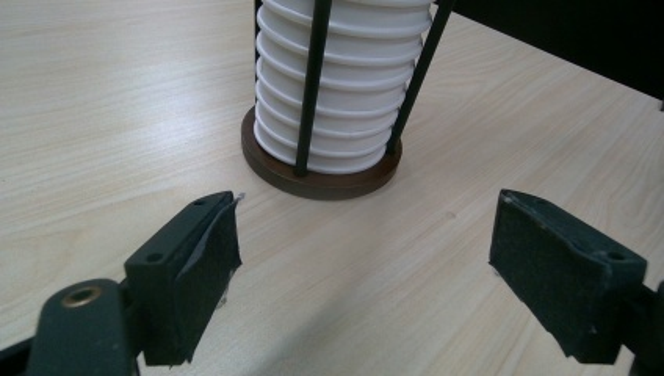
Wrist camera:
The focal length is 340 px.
| depth of point <174, 148> | 211 mm |
| depth of point <406, 18> | 144 mm |
| depth of point <586, 132> | 314 mm |
| depth of point <102, 135> | 209 mm |
| depth of point <511, 124> | 301 mm |
| depth of point <7, 237> | 152 mm |
| camera depth of point <267, 206> | 189 mm |
| point <406, 18> ↔ point <174, 148> distance | 153 mm |
